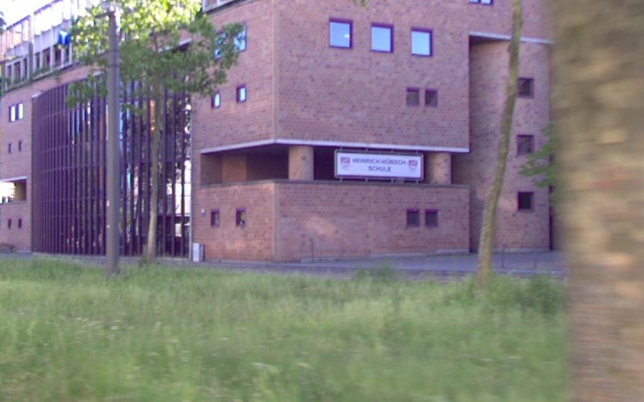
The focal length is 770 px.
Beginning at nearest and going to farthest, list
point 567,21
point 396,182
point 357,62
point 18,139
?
point 567,21
point 357,62
point 396,182
point 18,139

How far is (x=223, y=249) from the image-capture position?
4255cm

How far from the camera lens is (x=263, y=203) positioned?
40120 mm

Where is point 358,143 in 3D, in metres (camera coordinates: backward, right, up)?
(-41.93, 1.87, 2.98)

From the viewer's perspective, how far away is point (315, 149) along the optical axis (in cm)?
4238

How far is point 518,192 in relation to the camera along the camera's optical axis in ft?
154

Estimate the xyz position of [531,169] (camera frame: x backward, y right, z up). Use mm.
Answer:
(-38074, 9922, 1467)

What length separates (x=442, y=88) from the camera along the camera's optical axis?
4454 centimetres

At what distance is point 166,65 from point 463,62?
2651cm

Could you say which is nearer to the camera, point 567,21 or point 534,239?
point 567,21

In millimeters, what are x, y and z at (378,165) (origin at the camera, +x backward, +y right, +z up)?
(-42626, 2991, 1880)

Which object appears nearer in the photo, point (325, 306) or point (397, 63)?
point (325, 306)

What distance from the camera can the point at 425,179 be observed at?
4783cm

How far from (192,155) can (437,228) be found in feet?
48.3

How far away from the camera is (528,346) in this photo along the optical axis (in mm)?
8631

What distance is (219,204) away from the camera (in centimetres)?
4292

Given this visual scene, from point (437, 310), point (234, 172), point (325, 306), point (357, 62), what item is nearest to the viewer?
point (437, 310)

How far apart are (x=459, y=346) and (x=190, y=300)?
6999mm

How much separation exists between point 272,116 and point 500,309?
28.6 metres

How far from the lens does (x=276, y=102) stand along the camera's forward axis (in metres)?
39.9

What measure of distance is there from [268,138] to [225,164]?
6383 mm

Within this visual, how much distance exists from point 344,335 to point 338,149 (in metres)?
32.4
